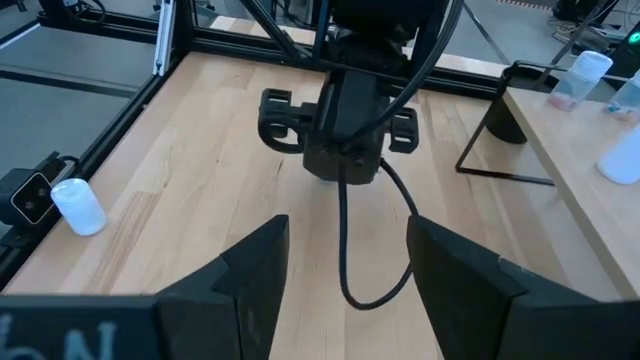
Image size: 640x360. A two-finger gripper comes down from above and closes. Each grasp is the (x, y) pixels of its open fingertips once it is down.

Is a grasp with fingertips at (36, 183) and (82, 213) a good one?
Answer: No

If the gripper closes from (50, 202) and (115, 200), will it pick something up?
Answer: Yes

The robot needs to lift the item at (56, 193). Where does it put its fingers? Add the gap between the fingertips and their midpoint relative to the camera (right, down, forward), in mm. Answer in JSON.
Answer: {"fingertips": [[52, 221], [107, 195]], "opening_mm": 54, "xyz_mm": [-256, 33, 343]}

